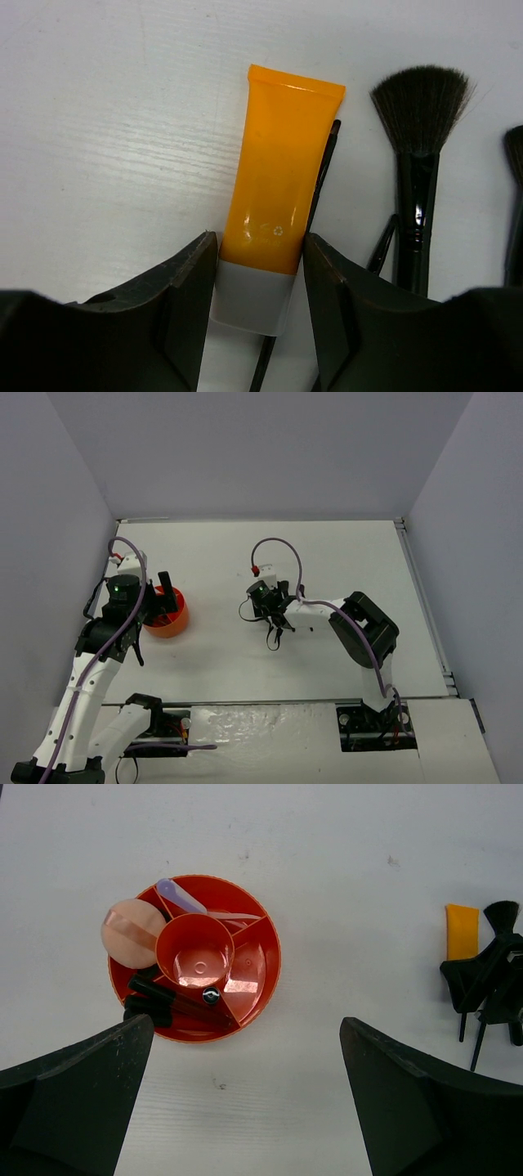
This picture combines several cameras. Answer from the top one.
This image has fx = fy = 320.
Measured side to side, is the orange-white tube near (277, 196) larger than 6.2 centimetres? No.
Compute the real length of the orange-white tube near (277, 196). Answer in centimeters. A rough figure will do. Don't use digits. Eleven centimetres.
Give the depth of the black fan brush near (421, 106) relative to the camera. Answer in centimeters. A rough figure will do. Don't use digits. Fourteen centimetres.
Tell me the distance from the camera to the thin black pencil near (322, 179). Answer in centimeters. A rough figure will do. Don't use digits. Fifteen centimetres.
